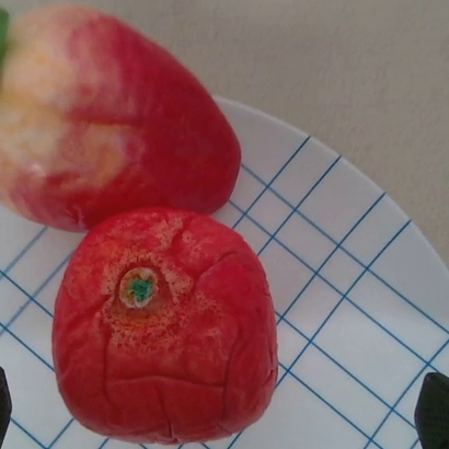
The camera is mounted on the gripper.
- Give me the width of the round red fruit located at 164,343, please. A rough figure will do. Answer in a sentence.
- The width of the round red fruit located at 164,343 is 5 centimeters.
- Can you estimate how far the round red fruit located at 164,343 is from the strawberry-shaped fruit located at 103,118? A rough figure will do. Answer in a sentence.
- A string stretched from the strawberry-shaped fruit located at 103,118 to the round red fruit located at 164,343 would measure 5 centimeters.
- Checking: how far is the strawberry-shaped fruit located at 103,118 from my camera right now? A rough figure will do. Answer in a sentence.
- Looking through the camera, the strawberry-shaped fruit located at 103,118 is about 10 centimeters away.
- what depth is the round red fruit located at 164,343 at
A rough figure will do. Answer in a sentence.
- The distance from the camera to the round red fruit located at 164,343 is 8 centimeters.
